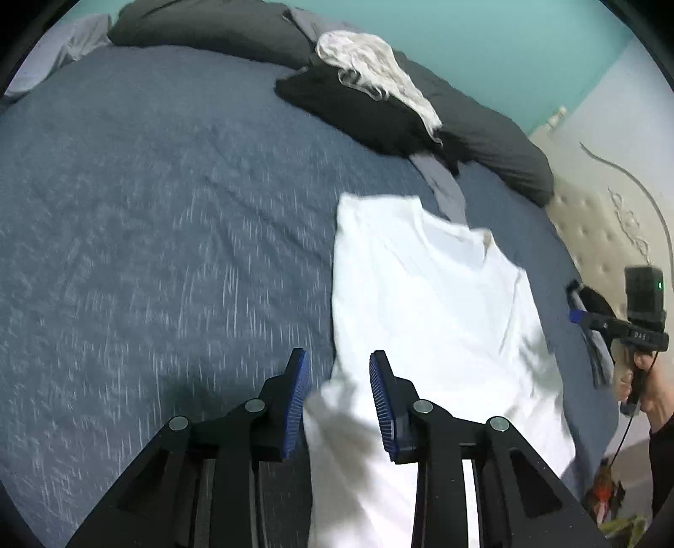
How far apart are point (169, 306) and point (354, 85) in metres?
0.484

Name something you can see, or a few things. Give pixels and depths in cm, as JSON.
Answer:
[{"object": "blue-grey bedspread", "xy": [159, 235], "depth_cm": 15.5}]

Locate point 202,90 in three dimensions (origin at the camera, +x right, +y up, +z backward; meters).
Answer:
(-0.211, 0.310, -0.280)

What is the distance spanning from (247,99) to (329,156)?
0.179m

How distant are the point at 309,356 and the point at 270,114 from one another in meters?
0.342

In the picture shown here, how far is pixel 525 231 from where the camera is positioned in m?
0.619

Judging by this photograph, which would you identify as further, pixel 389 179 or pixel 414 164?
pixel 414 164

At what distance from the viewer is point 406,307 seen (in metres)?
0.224

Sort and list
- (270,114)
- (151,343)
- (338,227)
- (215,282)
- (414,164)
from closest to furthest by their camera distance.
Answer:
(151,343) < (215,282) < (338,227) < (270,114) < (414,164)

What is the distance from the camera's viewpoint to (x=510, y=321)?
305 mm

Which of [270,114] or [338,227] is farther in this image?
[270,114]

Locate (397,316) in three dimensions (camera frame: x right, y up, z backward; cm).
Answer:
(5.1, -2.4, -21.4)

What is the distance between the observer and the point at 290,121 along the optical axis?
1.047 ft

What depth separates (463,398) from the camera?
0.208 meters

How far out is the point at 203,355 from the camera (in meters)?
0.136

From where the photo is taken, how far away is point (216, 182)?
0.203 metres

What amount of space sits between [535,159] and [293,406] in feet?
3.923

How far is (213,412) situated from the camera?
0.403ft
